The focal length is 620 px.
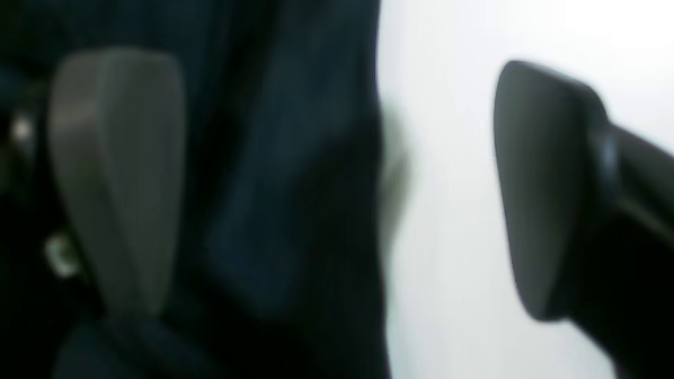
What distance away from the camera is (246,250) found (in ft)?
0.387

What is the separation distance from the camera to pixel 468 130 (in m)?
0.138

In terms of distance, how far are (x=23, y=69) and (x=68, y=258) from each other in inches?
2.15

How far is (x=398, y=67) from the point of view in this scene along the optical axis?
0.438 ft

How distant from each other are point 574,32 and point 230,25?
0.077 meters

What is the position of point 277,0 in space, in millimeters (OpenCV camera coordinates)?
(-11, -36, 117)

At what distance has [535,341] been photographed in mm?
147

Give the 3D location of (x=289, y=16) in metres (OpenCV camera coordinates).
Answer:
(-0.009, -0.033, 0.116)

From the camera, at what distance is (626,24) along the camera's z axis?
13.8cm

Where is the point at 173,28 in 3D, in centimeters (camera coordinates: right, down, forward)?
(-3.2, -3.1, 11.9)

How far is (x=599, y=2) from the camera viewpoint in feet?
0.449

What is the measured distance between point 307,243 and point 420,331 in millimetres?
40

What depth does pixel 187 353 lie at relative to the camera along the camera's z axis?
121 millimetres

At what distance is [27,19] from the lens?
117 mm

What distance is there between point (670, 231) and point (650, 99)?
0.085 meters

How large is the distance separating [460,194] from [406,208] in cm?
1.3

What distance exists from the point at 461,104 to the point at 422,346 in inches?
2.19

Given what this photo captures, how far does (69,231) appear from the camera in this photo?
8.1 cm
